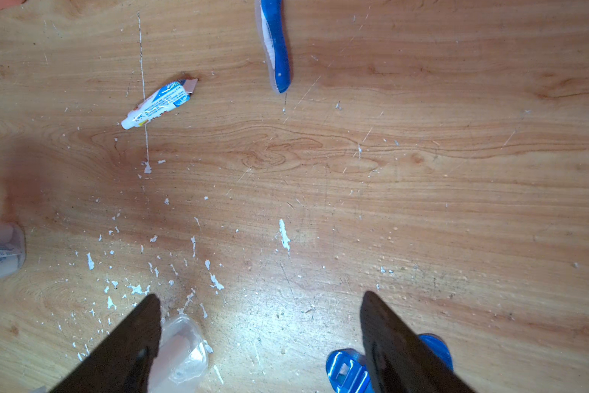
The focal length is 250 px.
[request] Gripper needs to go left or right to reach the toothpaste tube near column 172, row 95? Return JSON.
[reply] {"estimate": "left"}
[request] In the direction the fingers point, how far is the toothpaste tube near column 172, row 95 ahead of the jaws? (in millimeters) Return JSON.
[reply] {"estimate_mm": 207}
